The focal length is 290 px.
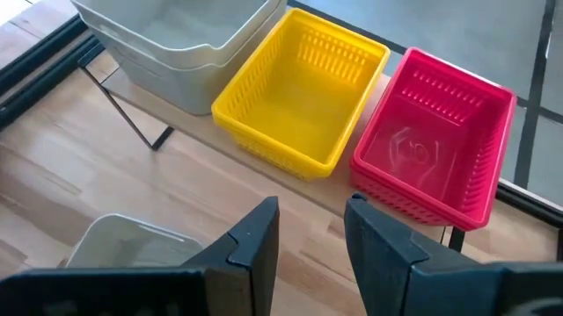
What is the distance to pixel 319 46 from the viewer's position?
12.23 inches

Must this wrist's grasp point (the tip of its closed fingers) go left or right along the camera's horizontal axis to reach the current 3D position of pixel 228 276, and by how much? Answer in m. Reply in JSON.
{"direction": "left", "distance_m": 0.019}

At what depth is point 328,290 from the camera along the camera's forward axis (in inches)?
15.38

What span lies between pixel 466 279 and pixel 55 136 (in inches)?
22.87

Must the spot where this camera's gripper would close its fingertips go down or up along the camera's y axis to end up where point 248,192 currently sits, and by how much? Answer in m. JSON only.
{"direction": "down", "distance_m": 0.034}

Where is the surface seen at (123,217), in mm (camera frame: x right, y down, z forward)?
(-228, 82, 396)

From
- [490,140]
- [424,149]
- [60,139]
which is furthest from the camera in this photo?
[60,139]

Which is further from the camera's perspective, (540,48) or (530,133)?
(540,48)

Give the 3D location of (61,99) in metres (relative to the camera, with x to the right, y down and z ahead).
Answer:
(-0.393, -0.104, 0.492)

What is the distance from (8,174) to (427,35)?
6.882 ft

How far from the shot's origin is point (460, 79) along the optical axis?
288 millimetres

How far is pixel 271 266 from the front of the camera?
3.24 inches

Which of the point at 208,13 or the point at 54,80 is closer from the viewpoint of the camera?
the point at 208,13

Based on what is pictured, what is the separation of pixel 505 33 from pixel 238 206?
2324 mm

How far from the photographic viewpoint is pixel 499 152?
24.9 cm

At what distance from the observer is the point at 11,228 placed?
389 millimetres

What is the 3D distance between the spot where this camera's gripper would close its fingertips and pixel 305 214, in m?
0.334

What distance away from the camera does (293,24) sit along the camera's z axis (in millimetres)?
306

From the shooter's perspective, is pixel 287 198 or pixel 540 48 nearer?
pixel 287 198

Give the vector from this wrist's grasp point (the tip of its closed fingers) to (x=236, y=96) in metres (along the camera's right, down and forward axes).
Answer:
(-0.057, -0.077, 0.154)

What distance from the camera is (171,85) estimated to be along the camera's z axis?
0.928 ft

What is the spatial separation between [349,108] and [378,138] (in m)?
0.046

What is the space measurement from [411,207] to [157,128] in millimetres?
412

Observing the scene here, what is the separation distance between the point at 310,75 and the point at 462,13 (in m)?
2.210

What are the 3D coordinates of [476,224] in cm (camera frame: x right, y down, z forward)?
(14.7, 5.1, 22.0)

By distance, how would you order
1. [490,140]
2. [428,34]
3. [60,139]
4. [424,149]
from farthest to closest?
[428,34] > [60,139] > [424,149] > [490,140]

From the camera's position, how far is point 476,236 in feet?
1.455
